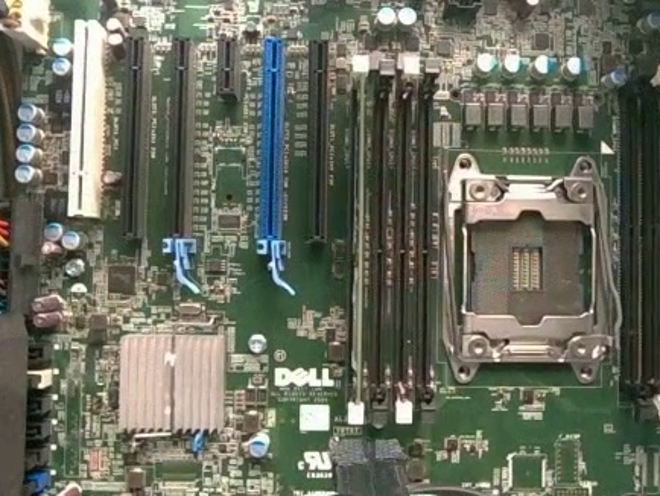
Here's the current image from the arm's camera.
<question>What's the depth of the surface at x=566, y=378 in this frame?
A: 42cm
B: 27cm
C: 63cm</question>
<answer>B</answer>
<question>What's the camera depth reading for the surface at x=186, y=438?
A: 42cm
B: 27cm</question>
<answer>B</answer>
<question>The CPU socket @ x=520, y=262 from the Dell motherboard @ x=234, y=168, distance?
A: 24cm
B: 8cm
C: 14cm</question>
<answer>C</answer>
<question>Camera-to-CPU socket @ x=520, y=262 range?
A: 13cm
B: 27cm</question>
<answer>B</answer>
